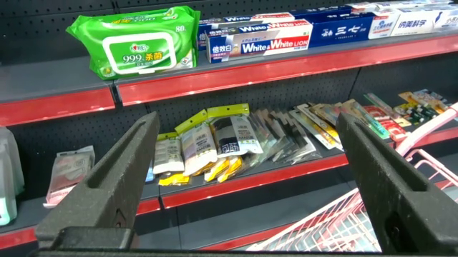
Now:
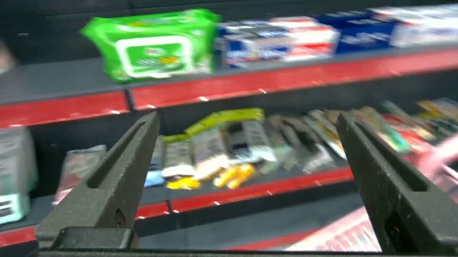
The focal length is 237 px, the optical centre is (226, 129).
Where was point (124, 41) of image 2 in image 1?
[110, 39]
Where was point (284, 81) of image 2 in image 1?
[268, 74]
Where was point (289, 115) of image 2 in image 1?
[275, 109]
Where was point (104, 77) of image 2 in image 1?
[90, 75]
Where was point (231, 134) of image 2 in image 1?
[219, 129]
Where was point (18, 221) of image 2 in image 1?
[6, 225]
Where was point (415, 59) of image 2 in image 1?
[390, 51]
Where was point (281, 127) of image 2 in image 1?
[268, 121]
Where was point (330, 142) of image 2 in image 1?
[316, 134]
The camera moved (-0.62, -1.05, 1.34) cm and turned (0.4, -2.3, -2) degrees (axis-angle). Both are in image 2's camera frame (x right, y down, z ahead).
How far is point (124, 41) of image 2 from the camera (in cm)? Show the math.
Same point in image 1: (110, 39)
Lens distortion: small
With the camera's turn undone = (110, 39) rotated by (-0.4, 2.3, 2) degrees = (125, 39)
Shift in y = 39 - 41 = -2 px, too small to triangulate
Depth by eye ≈ 37.8 cm
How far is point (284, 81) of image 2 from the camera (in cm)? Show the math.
Same point in image 1: (268, 74)
Lens distortion: small
With the camera's turn undone = (268, 74) rotated by (-0.4, 2.3, 2) degrees = (280, 77)
Shift in x = 280 - 284 = -4 px, too small to triangulate
Depth by eye ≈ 46.9 cm
